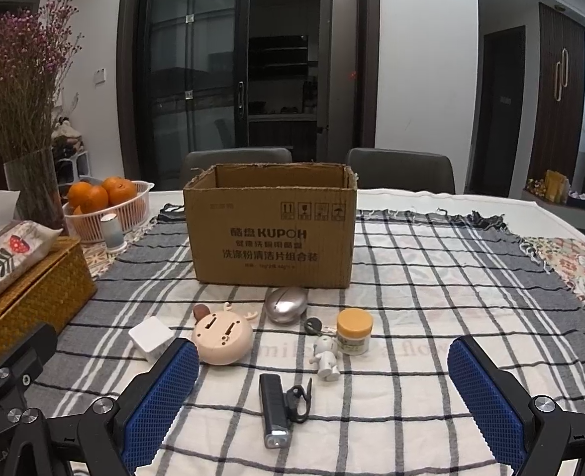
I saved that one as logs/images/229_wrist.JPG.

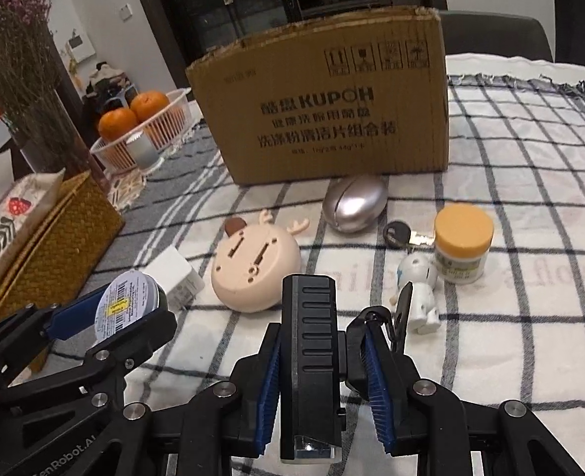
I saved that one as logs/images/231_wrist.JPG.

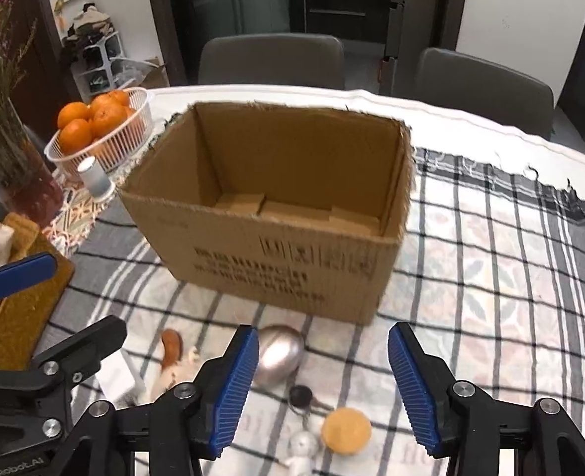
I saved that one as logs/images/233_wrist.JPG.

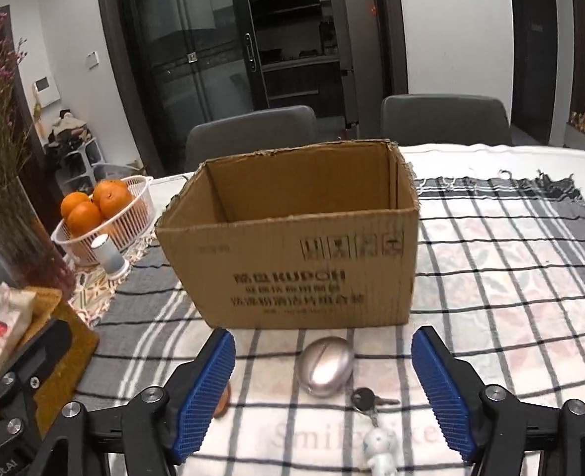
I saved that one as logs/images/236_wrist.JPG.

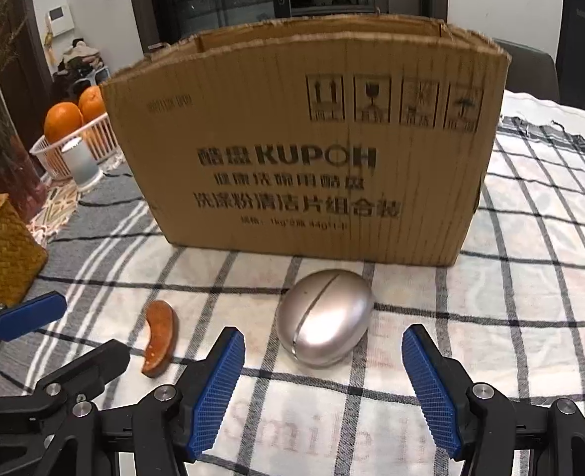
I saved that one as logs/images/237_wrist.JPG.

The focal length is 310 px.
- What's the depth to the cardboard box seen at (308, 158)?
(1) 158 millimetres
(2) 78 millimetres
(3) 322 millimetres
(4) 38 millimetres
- 1
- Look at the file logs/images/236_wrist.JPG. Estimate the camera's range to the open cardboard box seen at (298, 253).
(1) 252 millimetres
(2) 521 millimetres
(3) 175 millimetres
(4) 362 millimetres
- 1
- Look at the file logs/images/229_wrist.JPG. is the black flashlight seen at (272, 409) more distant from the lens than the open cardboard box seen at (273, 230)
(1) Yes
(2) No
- 2
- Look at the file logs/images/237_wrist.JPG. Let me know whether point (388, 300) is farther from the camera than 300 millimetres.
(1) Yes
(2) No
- 2
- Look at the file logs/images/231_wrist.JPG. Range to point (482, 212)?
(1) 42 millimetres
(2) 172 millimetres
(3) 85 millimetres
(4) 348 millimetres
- 2
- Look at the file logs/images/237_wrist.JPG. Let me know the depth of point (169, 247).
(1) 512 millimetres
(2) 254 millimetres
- 2
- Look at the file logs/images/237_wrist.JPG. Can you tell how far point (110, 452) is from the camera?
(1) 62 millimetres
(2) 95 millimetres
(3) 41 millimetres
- 1
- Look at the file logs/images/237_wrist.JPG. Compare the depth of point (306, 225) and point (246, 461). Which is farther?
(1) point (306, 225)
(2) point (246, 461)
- 1
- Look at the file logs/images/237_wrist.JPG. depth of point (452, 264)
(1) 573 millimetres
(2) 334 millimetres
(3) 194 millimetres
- 3
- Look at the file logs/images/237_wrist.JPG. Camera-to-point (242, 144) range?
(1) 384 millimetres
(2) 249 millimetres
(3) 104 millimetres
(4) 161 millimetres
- 4
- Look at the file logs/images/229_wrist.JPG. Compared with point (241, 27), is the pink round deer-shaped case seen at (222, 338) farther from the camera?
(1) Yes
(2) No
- 2
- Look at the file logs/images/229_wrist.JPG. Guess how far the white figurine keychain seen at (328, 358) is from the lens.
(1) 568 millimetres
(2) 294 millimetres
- 2
